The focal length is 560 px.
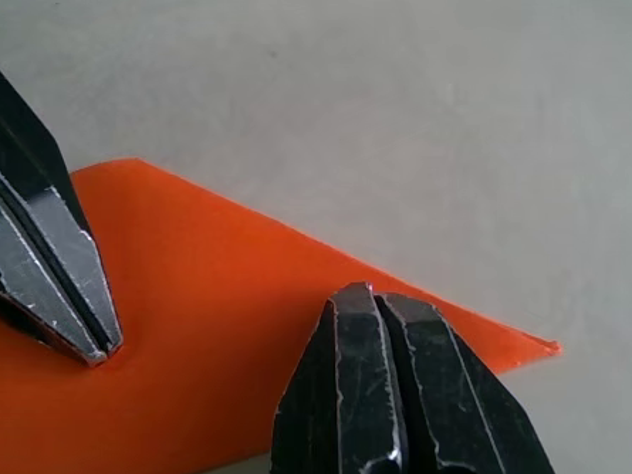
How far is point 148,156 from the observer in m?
0.137

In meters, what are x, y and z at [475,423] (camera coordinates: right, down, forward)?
(0.018, 0.021, 0.062)

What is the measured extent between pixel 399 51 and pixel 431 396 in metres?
0.122

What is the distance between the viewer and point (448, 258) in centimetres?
11.6

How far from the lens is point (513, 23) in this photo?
6.61 inches

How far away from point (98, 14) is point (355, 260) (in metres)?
0.122

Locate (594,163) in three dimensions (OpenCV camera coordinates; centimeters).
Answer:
(6.8, -1.8, 13.2)

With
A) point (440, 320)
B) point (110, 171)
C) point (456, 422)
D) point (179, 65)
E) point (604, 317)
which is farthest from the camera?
point (179, 65)

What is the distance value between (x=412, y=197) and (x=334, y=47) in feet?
0.201

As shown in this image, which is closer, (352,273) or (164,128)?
(352,273)

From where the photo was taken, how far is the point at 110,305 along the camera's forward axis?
10.0cm

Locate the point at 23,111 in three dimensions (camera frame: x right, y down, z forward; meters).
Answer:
(-0.055, -0.024, 0.107)

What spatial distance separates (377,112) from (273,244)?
0.051 metres

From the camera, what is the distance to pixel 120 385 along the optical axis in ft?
0.326

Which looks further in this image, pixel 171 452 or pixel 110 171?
pixel 110 171

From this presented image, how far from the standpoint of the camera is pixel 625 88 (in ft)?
0.487

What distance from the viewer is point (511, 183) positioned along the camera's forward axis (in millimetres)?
129

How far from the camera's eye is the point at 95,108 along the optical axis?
0.488ft

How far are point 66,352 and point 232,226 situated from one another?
0.132ft

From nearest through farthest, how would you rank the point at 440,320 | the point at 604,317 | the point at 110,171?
the point at 440,320
the point at 604,317
the point at 110,171

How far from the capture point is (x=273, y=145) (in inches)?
5.45

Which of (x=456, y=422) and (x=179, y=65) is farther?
(x=179, y=65)
